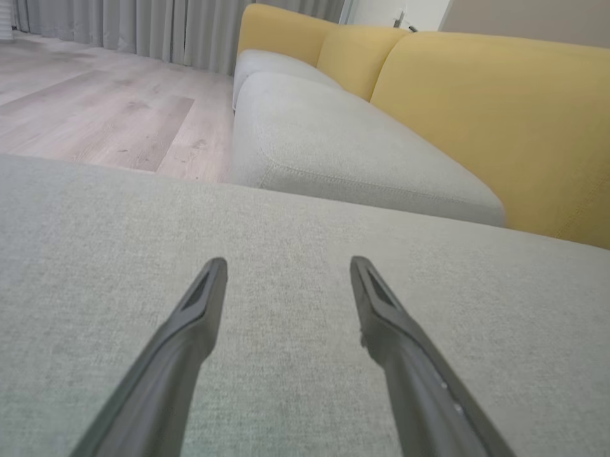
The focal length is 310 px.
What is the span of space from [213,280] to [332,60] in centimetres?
234.4

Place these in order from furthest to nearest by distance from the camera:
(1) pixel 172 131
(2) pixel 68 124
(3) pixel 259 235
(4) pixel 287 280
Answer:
(1) pixel 172 131
(2) pixel 68 124
(3) pixel 259 235
(4) pixel 287 280

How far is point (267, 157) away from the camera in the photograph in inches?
21.35

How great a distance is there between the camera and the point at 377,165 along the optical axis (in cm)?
58.8

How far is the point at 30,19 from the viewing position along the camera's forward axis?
2620mm

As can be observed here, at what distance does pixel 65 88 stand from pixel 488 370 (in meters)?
2.131

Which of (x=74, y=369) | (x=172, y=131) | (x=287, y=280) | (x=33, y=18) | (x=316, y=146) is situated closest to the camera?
(x=74, y=369)

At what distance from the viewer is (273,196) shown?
0.326 meters

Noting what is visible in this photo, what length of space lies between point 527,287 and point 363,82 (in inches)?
60.59

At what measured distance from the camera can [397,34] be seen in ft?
4.820

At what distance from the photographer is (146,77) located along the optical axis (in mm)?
2224

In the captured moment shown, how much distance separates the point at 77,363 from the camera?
121 mm

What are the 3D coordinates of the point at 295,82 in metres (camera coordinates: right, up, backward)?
(-0.036, 0.546, -1.174)

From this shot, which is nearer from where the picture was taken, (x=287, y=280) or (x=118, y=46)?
(x=287, y=280)

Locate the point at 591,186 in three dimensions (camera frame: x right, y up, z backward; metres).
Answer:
(0.538, 0.079, -0.594)

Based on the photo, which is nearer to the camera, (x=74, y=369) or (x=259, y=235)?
(x=74, y=369)

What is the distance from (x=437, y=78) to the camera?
1064 mm

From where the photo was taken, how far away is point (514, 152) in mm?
740

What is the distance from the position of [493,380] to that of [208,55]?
361.0 centimetres

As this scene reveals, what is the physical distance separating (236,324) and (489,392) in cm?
14.1

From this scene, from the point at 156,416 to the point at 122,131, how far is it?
1510 millimetres

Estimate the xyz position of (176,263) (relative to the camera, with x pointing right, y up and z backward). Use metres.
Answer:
(-0.080, -0.022, -0.188)
